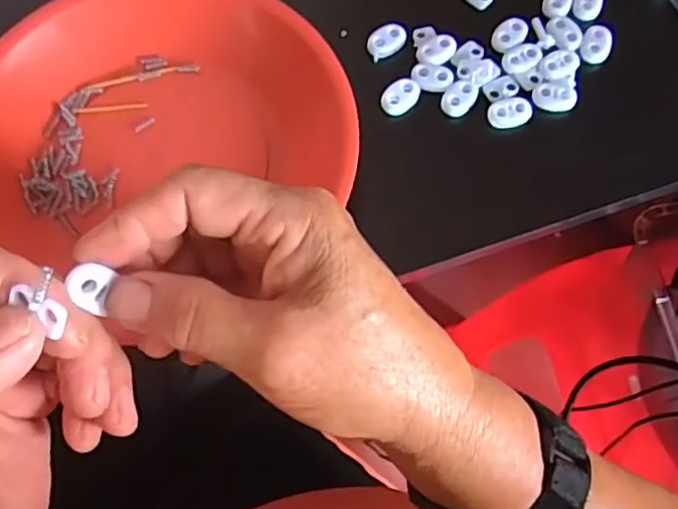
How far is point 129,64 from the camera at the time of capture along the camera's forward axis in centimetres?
35.0

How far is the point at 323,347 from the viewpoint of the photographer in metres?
0.194

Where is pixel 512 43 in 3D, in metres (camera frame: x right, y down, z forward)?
(0.094, -0.114, 0.348)

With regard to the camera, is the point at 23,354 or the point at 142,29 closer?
the point at 23,354

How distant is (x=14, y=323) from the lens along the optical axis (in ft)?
0.583

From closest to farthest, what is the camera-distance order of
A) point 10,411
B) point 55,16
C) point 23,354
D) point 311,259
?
1. point 23,354
2. point 311,259
3. point 10,411
4. point 55,16

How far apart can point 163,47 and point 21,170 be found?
0.322ft

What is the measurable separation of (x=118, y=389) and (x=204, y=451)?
0.622 ft

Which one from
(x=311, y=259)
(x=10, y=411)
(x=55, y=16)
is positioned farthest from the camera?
(x=55, y=16)

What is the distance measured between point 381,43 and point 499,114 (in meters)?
0.074

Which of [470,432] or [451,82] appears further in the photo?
[451,82]

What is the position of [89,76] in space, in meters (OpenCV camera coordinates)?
(-0.134, -0.095, 0.345)

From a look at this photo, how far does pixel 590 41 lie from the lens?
34.8 cm

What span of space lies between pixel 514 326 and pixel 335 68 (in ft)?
1.618

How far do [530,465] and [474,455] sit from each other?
26 mm

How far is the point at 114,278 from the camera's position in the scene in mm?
211

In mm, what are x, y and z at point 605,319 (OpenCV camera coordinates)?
(239, 58, 577)

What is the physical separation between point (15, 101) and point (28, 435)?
0.182 meters

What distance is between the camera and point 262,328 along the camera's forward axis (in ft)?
0.634

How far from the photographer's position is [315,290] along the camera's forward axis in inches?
7.83

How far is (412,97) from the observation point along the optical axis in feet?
1.112

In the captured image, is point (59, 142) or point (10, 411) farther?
point (59, 142)

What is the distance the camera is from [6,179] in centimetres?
31.9
